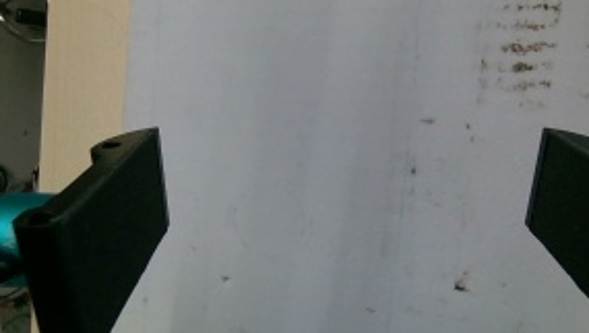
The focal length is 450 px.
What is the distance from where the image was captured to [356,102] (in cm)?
27.7

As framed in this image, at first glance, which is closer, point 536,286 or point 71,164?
point 536,286

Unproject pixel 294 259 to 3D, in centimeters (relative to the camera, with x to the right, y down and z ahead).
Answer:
(0.0, 6.1, 30.0)

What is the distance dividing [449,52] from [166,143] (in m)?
0.20

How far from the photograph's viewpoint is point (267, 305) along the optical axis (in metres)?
0.31

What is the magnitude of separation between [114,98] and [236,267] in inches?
6.24

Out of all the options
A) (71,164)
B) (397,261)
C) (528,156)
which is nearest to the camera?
(528,156)

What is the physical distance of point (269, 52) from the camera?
290 millimetres

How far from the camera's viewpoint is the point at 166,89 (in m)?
0.32

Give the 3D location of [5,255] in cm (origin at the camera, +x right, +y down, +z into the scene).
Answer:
(-4.8, 1.5, 7.6)

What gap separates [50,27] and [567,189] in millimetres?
384

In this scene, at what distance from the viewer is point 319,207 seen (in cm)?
29.1

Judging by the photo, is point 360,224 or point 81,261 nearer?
point 81,261

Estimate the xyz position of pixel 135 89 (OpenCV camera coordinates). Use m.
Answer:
(-0.114, -0.055, 0.322)

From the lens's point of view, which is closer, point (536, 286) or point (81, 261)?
point (81, 261)

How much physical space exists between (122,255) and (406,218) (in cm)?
21.4

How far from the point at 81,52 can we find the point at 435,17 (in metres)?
0.27

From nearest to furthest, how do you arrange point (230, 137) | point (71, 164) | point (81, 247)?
point (81, 247)
point (230, 137)
point (71, 164)

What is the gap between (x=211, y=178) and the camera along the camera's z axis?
31.2 cm

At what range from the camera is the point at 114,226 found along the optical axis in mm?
84

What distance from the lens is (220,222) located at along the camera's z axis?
0.31 m

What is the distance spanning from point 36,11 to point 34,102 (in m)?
0.23

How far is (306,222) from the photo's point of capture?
0.29 metres
